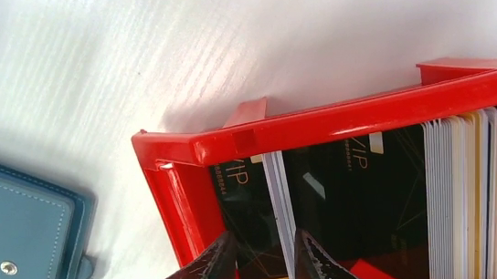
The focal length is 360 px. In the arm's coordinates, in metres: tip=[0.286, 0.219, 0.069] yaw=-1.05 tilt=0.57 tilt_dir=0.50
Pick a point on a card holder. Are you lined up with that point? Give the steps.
Card holder: pixel (35, 221)
Where the gripper would land: (265, 209)
Offset right in the picture ≈ -0.123 m
Offset up in the picture ≈ -0.009 m
Picture right, in the arm's axes = (cos(yaw), sin(yaw)) = (cos(-1.05), sin(-1.05)) = (0.498, -0.867)
Picture up, in the arm's axes = (-sin(yaw), cos(yaw)) = (0.867, 0.498)
Move = offset right · picture right + offset up · picture up = -0.123 · (0.498, -0.867) + (-0.009) · (0.867, 0.498) = (-0.069, 0.102) m
Target = tip + move = (0.286, 0.219) + (-0.069, 0.102) = (0.217, 0.321) m
Length of the move = √((-0.069)² + 0.102²) = 0.123 m
Lined up (within 0.02 m)? 0.123 ≥ 0.02, so no
